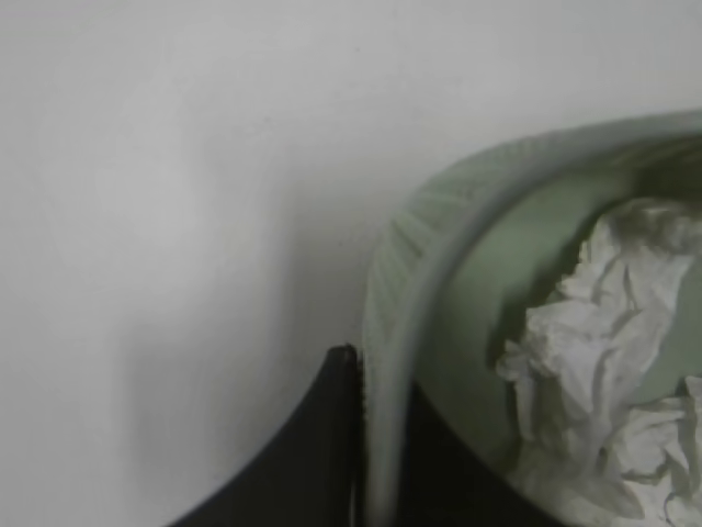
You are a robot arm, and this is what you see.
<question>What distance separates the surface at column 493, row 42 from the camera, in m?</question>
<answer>0.179 metres</answer>
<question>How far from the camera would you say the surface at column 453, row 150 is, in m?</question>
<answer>0.181 metres</answer>
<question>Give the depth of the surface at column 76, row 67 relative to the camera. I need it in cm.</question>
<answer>16.2 centimetres</answer>
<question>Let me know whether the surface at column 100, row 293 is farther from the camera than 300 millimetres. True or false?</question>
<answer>false</answer>
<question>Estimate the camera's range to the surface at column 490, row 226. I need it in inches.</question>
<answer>6.6 inches</answer>
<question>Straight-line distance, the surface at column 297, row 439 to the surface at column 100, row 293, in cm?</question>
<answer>11.5 centimetres</answer>
